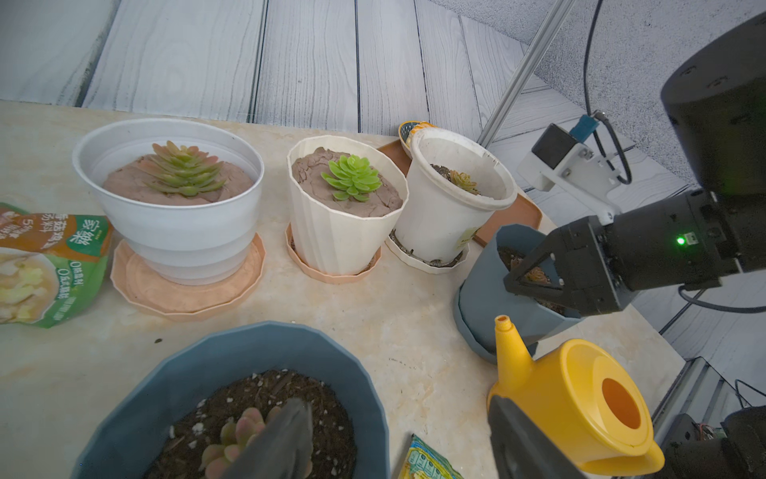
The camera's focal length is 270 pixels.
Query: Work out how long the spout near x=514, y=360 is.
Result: 2.6in
